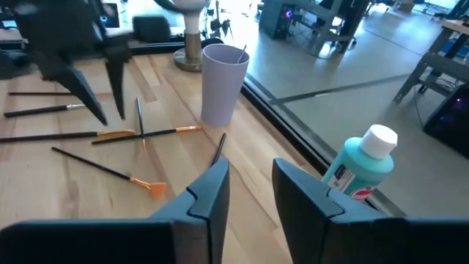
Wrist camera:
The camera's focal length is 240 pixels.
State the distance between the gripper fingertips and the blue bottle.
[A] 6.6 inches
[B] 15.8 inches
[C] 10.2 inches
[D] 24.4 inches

[A] 6.6 inches

